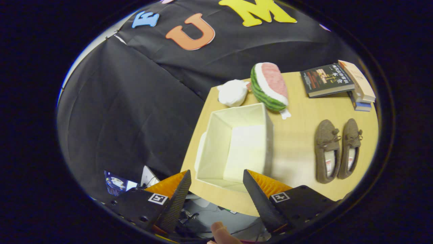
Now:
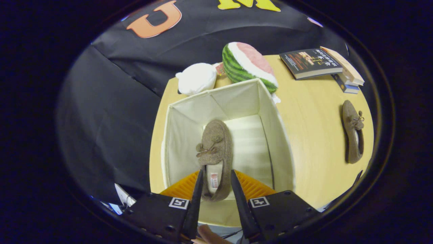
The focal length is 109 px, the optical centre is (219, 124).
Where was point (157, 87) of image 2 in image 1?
[201, 92]
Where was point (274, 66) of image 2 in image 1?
[293, 84]
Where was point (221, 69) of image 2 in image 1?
[250, 87]
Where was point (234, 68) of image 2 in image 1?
[256, 89]
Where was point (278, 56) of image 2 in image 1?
[298, 73]
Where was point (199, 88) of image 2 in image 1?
[232, 101]
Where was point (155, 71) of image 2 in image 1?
[199, 79]
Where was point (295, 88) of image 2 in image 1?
[306, 105]
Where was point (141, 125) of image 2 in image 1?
[185, 121]
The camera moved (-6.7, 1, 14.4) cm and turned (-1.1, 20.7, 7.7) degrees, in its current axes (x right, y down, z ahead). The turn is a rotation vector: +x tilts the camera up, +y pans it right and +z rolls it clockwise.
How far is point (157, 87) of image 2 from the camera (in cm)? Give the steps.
Match in image 1: (201, 92)
Lens distortion: too large to triangulate
Depth ≈ 73.9 cm
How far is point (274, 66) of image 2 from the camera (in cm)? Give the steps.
Match in image 1: (293, 84)
Lens distortion: too large to triangulate
Depth ≈ 36.6 cm
